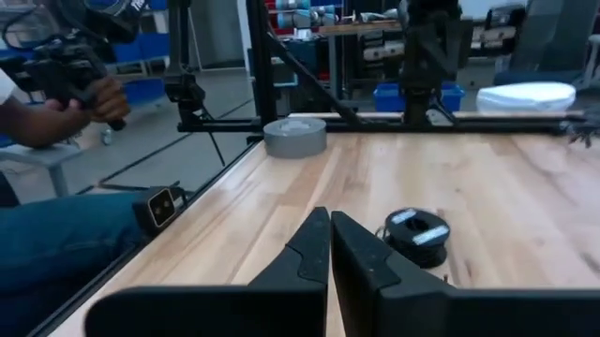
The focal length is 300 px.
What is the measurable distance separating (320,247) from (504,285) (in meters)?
0.302

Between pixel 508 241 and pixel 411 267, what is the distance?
35.6 centimetres

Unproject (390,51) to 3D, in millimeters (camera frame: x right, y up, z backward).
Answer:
(120, 160, -408)

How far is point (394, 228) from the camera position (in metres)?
0.329

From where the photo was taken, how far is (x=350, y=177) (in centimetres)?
52.3

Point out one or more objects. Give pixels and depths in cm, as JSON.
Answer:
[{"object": "table", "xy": [220, 225], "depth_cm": 42.2}]

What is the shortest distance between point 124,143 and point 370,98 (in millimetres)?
2681

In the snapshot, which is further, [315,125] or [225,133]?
[225,133]

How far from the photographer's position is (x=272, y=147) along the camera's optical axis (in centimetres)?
63.2

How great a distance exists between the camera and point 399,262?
6.8 cm

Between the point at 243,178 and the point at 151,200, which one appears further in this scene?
the point at 243,178

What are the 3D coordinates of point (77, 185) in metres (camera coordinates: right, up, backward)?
(-1.819, -0.126, -2.439)

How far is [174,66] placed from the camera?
778mm

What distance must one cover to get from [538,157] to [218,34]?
5.821 metres

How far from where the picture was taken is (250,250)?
36.6 cm

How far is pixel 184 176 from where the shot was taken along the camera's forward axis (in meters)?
2.460

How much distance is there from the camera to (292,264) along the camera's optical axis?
66 millimetres

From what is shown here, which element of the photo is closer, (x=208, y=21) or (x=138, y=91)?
(x=138, y=91)
